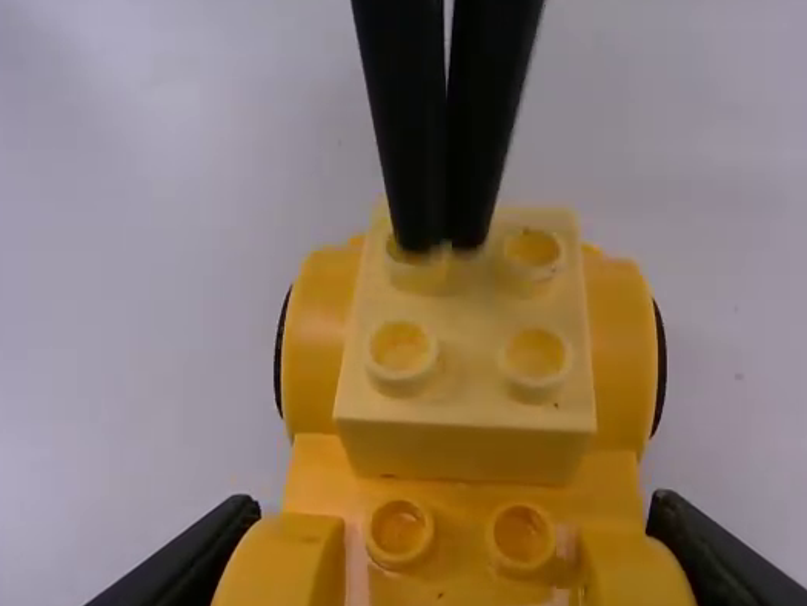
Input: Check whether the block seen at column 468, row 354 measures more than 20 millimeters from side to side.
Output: Yes
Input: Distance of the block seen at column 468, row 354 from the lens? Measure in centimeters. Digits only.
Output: 7.7
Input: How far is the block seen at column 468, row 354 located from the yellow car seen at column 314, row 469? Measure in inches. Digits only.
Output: 1.2
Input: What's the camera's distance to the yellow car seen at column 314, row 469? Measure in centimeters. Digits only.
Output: 8.8
